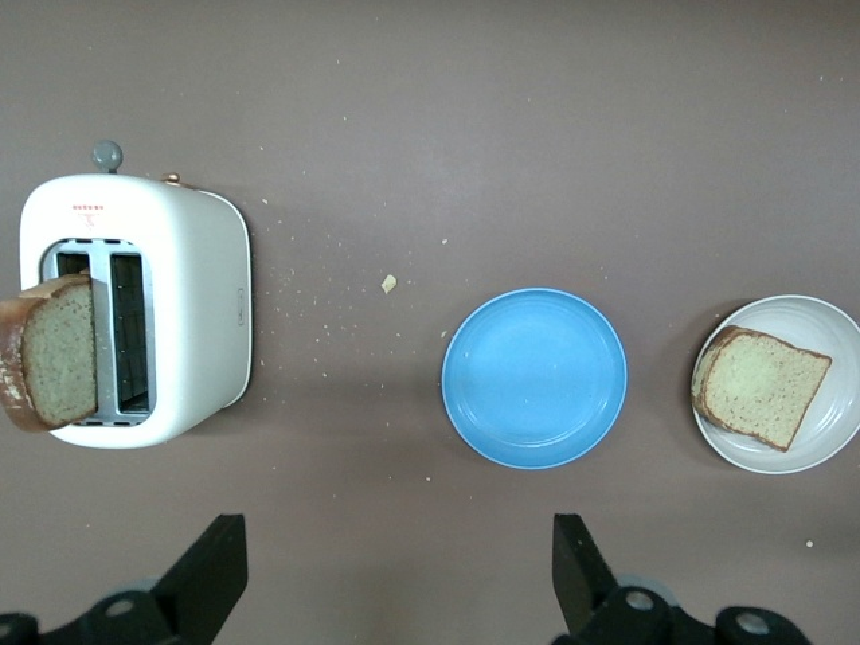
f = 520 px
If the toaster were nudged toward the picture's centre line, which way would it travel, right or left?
Right.
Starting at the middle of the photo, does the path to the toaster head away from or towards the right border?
Away from.
